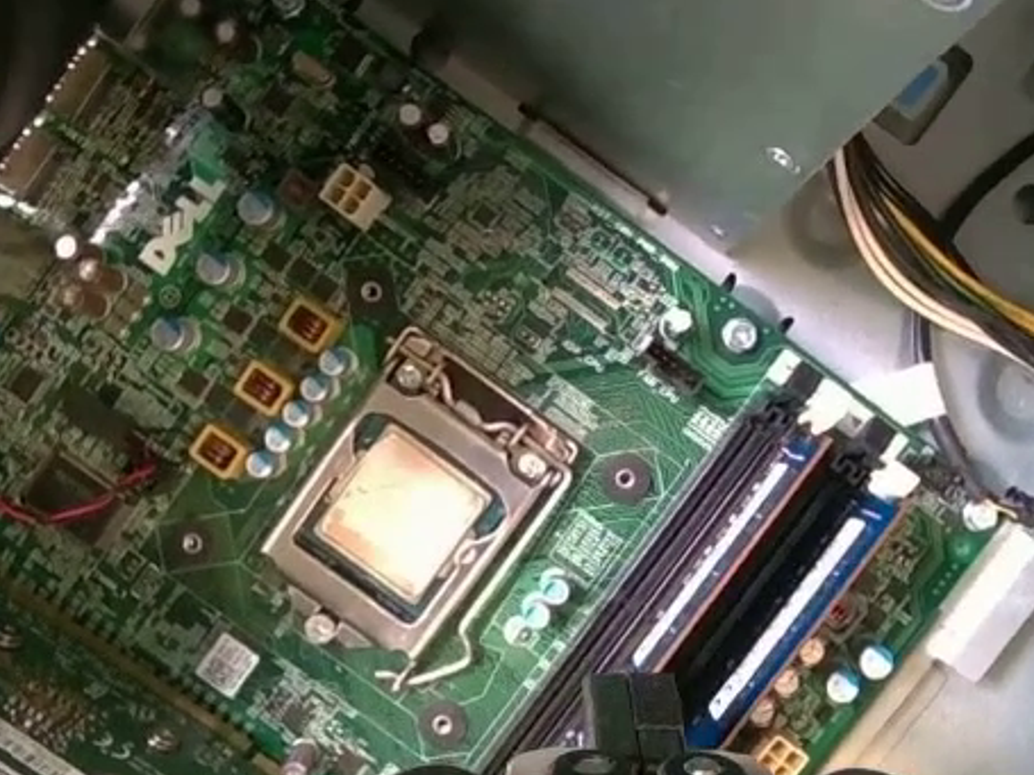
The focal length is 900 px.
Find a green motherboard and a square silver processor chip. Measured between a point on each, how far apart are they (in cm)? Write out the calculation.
Green motherboard: pixel (337, 414), depth ≈ 21.2 cm
Square silver processor chip: pixel (403, 512), depth ≈ 21.2 cm
Difference in the image plane ≈ 2.8 cm
Depth difference = 21.2 − 21.2 = 0.0 cm
Total distance = √(difference in the image plane² + depth difference²) = √(2.8² + 0.0²) = 2.8 cm
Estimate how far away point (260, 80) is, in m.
0.210
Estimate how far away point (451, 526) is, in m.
0.212
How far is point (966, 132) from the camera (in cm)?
21.9
